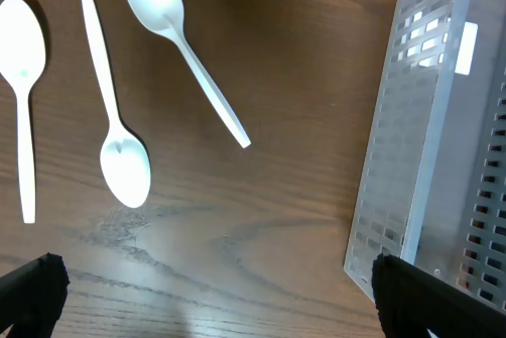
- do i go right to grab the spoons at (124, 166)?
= No
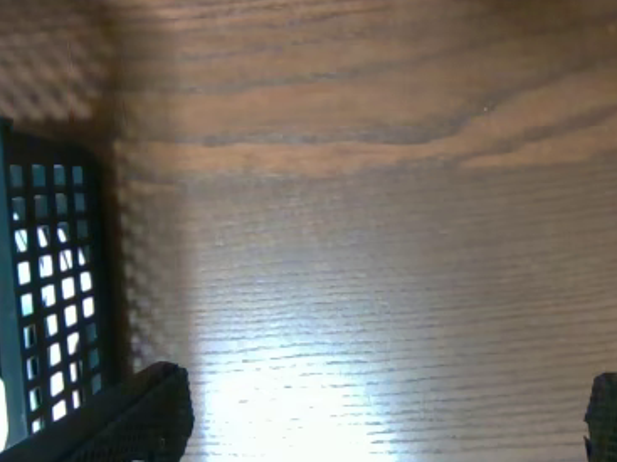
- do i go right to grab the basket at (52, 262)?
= No
